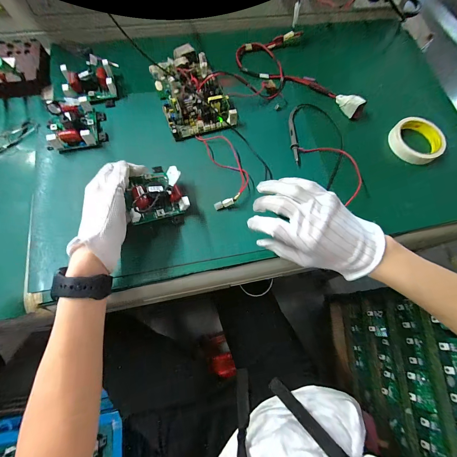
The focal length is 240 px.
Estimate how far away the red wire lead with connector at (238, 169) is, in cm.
41.1
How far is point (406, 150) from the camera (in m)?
0.440
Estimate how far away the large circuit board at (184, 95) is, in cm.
45.7
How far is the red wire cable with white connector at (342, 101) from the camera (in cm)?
49.1
